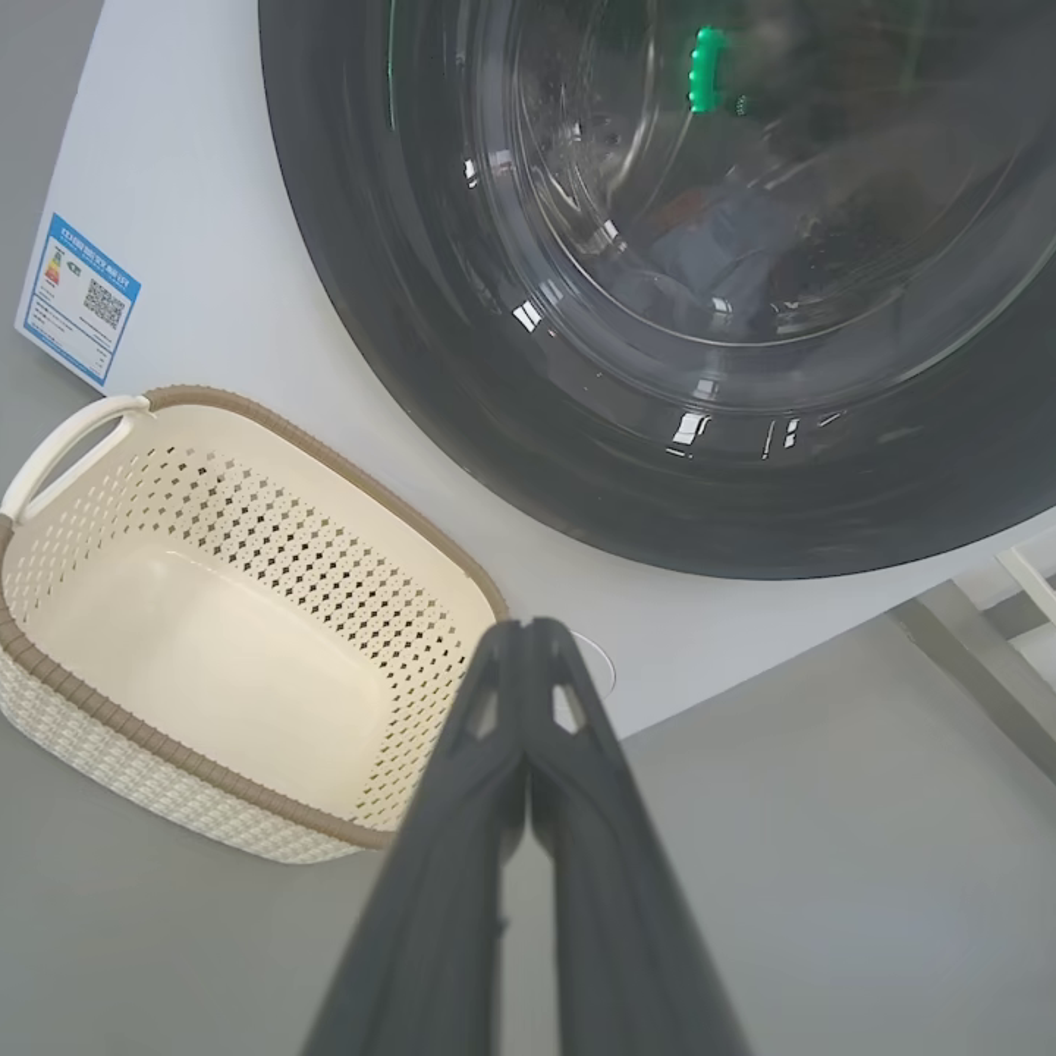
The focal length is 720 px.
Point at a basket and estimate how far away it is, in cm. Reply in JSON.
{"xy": [236, 610], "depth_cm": 51.7}
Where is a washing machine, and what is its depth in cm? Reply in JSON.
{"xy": [753, 288], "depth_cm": 40.0}
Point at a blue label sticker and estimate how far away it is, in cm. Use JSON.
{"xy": [87, 291], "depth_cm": 45.7}
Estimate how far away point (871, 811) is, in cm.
96.4
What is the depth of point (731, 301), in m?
0.407
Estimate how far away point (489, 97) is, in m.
0.356
